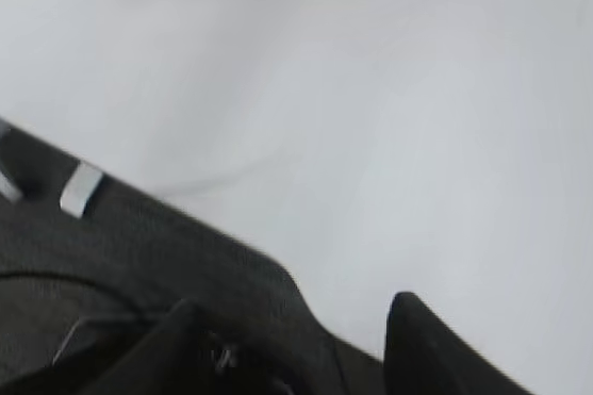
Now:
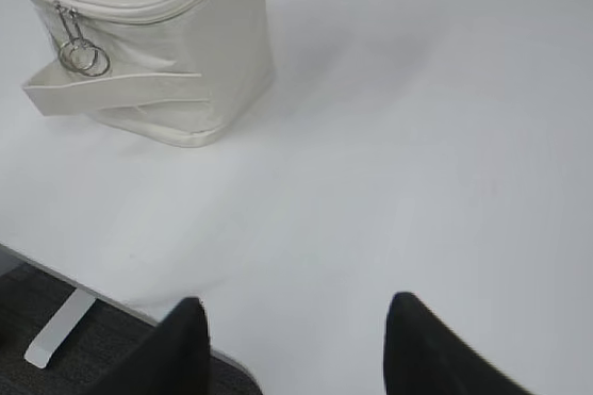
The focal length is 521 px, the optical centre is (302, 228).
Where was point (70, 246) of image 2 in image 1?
[83, 140]
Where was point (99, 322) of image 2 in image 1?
hidden
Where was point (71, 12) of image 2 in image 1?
out of view
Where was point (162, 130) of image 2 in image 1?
out of view
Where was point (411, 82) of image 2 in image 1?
out of view
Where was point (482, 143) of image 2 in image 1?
out of view
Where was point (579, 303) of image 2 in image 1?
out of view
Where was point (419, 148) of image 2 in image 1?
out of view
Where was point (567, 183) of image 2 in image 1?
out of view
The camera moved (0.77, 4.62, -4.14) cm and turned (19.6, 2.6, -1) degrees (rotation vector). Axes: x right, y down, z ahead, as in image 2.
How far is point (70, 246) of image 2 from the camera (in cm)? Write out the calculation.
Match in image 1: (83, 140)
Lens distortion: small
With the camera's turn undone = (83, 140) rotated by (-19.6, -2.6, 1) degrees = (54, 316)
Shift in y = 316 − 246 = 70 px
Pixels from centre = 316 − 228 = 88 px
Depth = (focal length × move down − pixels from centre × move ahead) ÷ shift = (521 × 4.62 − 88 × (-4.14)) ÷ 70 = (2407.02 − (-364.32)) ÷ 70 = 2771.34 ÷ 70 = 39.6 cm
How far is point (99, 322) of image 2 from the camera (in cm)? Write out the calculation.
Match in image 1: hidden, so can't triangulate
Depth by eye ≈ 110.2 cm
